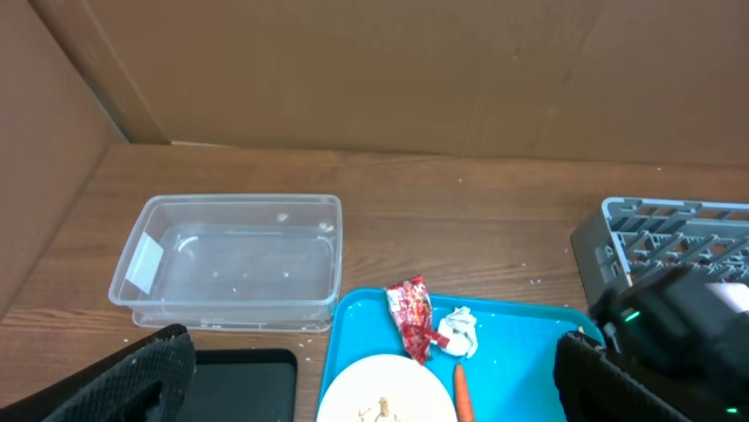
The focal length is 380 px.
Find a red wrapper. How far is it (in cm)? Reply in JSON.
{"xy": [410, 304], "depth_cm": 58.7}
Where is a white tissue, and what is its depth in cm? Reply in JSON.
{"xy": [457, 327], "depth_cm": 55.8}
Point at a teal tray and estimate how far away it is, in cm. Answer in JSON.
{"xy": [521, 328], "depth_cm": 59.2}
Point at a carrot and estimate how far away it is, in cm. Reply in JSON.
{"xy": [464, 405], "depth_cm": 51.6}
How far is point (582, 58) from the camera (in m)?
0.62
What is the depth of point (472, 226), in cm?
70.7
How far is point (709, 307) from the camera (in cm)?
27.4
